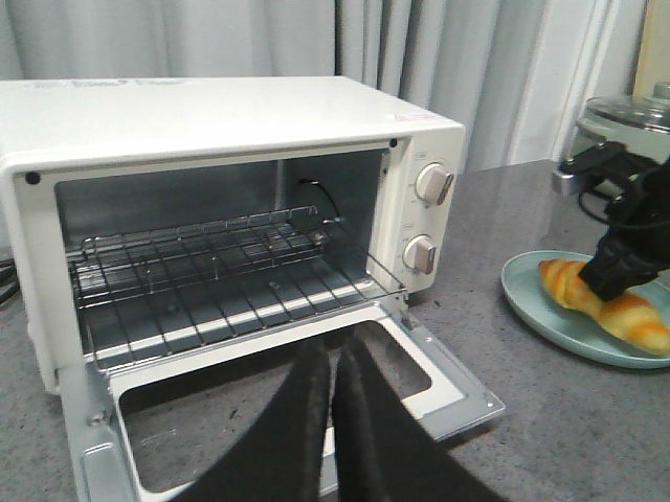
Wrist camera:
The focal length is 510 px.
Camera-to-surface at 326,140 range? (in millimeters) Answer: 381 mm
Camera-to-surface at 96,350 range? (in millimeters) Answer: 383 mm
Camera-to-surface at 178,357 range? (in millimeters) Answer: 390 mm
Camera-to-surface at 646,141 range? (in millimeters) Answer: 804 mm
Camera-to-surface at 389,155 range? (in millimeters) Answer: 442 mm
